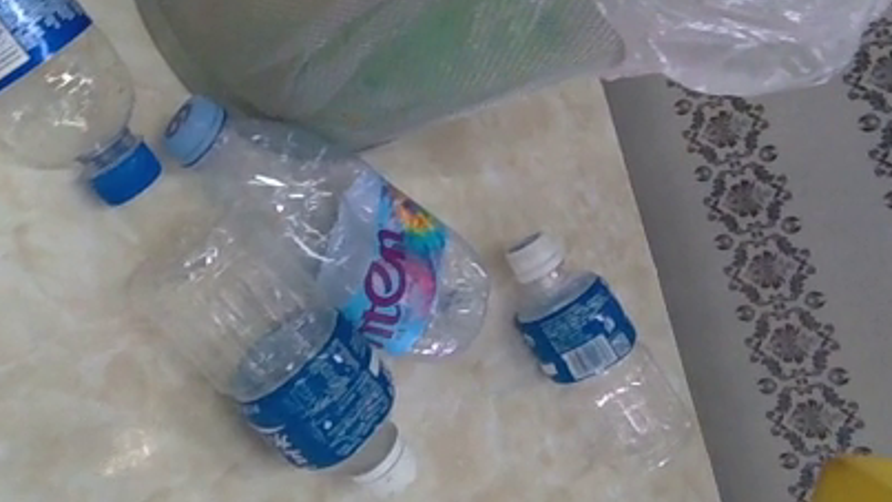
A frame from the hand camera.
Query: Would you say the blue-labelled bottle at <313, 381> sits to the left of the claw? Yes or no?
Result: Yes.
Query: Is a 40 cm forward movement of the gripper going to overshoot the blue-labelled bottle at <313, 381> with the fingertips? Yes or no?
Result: Yes.
